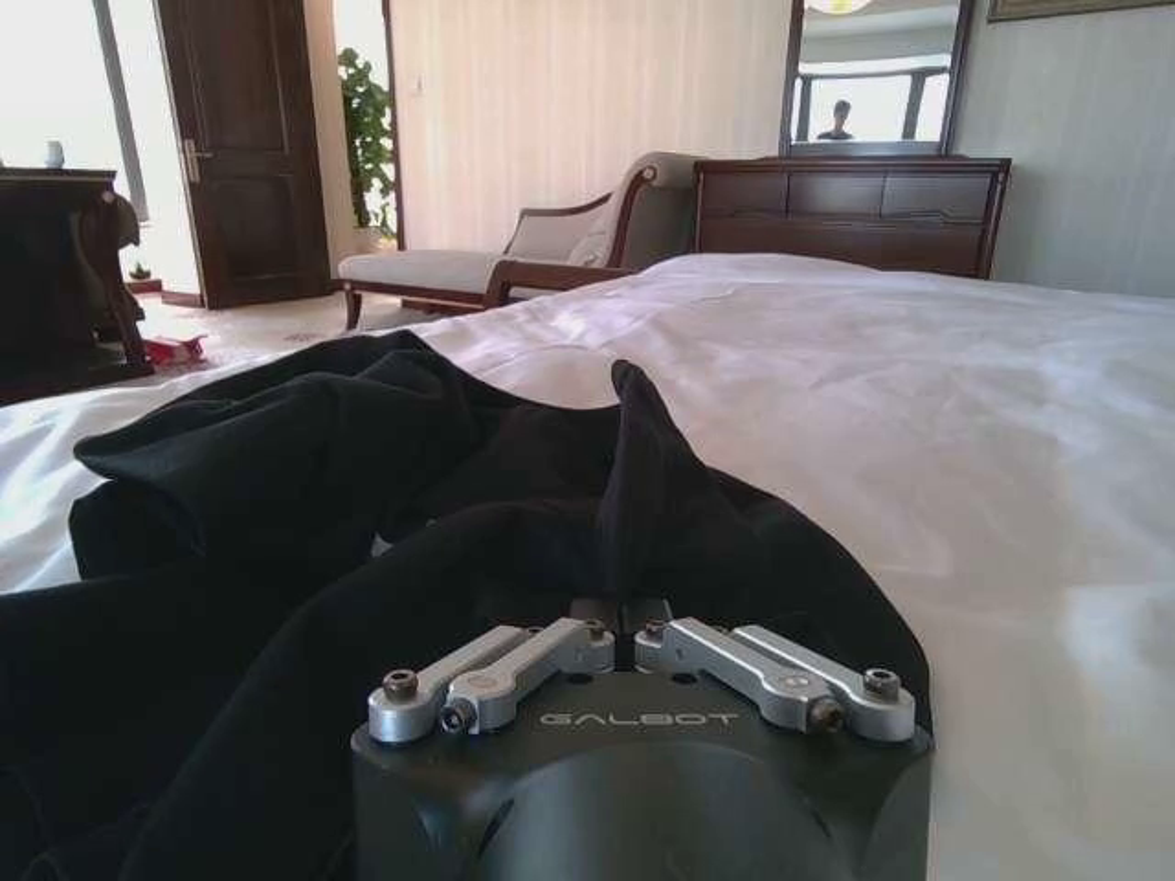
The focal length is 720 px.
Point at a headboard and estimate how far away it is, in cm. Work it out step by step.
Location: (895, 211)
Edge pixels: (698, 205), (997, 219)
Size in pixels = sqrt((997 - 698)**2 + (219 - 205)**2) = 299 px
Physical size ~ 112.1 cm
Distance = focal length * physical size / size in pixels = 720 * 112.1 / 299 = 269.9 cm
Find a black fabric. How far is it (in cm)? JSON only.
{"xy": [243, 509], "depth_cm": 22.6}
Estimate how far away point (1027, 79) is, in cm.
275.5
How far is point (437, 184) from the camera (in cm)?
428.5
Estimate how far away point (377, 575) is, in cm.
20.5
